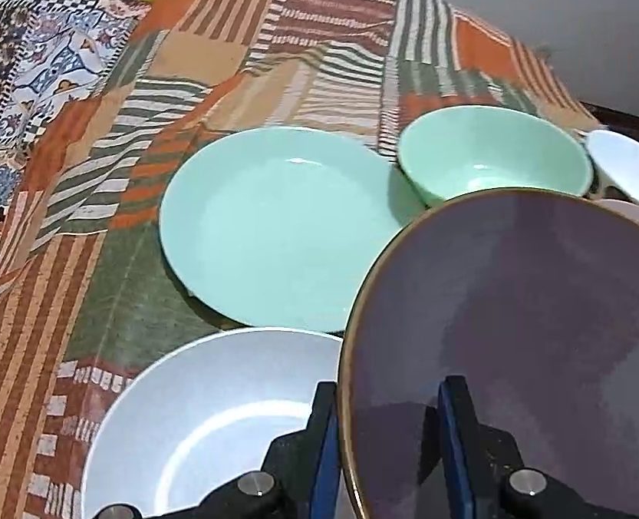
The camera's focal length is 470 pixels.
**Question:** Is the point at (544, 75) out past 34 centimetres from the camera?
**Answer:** Yep

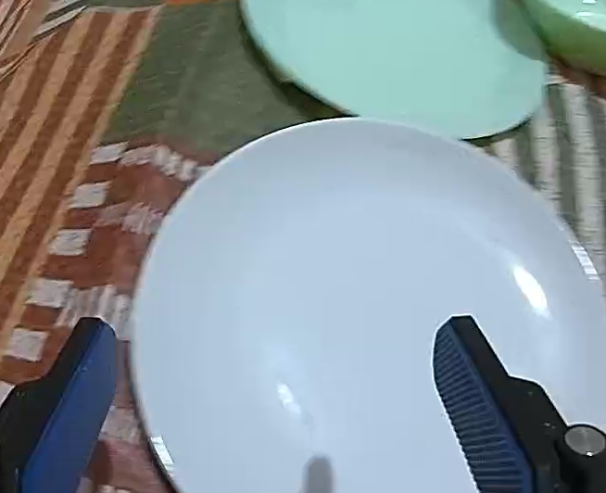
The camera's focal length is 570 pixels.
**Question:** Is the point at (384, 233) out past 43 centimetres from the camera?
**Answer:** Nope

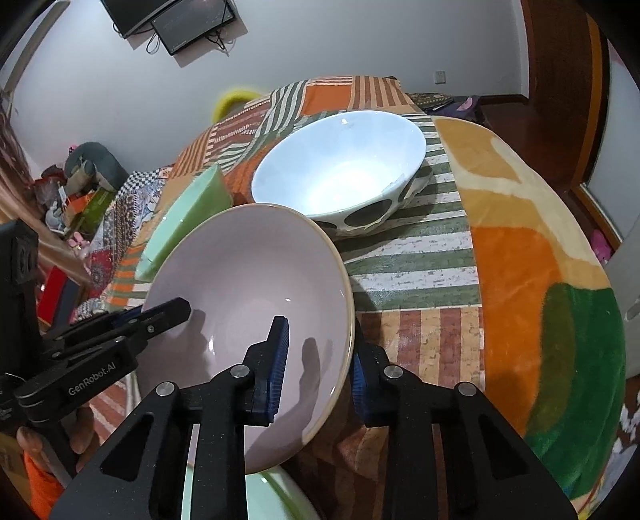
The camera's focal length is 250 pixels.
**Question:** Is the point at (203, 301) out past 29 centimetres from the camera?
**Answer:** Nope

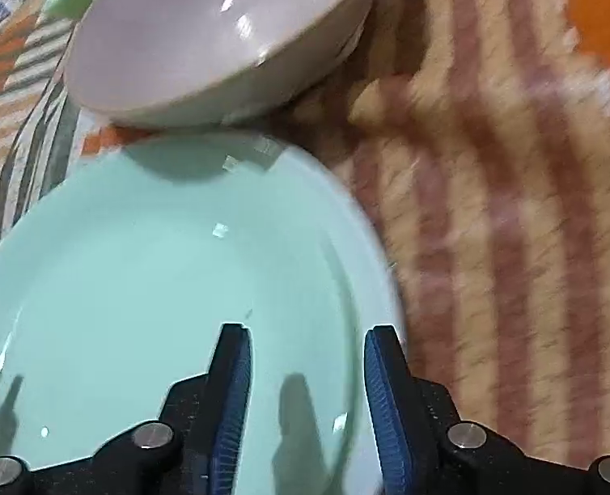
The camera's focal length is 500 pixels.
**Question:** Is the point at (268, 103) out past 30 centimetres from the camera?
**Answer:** Nope

